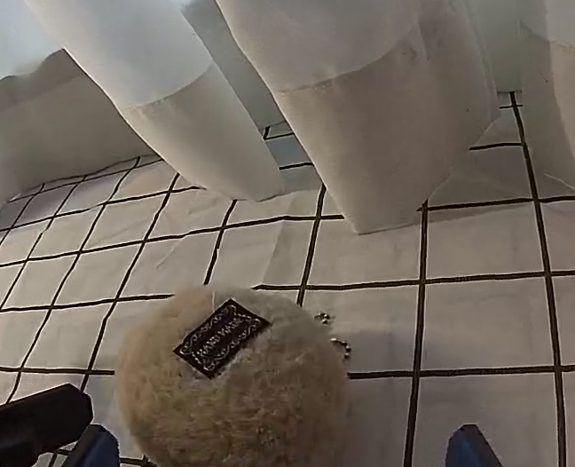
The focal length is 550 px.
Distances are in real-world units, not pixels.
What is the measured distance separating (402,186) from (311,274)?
1.98 inches

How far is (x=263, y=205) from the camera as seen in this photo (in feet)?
0.857

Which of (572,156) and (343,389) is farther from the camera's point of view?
(572,156)

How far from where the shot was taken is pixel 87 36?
209mm

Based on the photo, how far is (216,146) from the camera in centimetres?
24.4

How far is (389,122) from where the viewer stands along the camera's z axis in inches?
7.75

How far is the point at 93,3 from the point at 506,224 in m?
0.184

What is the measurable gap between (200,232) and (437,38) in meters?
0.141

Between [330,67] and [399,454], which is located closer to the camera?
[399,454]

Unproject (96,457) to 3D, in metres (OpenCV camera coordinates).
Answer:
(-0.039, 0.044, 0.099)

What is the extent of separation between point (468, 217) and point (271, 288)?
0.085 meters

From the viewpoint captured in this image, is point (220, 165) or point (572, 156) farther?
point (220, 165)

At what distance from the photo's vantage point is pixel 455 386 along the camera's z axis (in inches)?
6.45

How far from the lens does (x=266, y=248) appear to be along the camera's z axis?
0.239 meters

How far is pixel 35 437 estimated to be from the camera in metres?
0.129

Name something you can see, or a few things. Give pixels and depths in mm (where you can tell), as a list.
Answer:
- fluffy beige pom-pom charm (232,404): 138 mm
- dark label (223,344): 151 mm
- short ball chain (334,335)

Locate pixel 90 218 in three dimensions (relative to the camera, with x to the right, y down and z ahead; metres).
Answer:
(-0.118, -0.011, 0.315)

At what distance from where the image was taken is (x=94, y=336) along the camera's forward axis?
0.238 meters
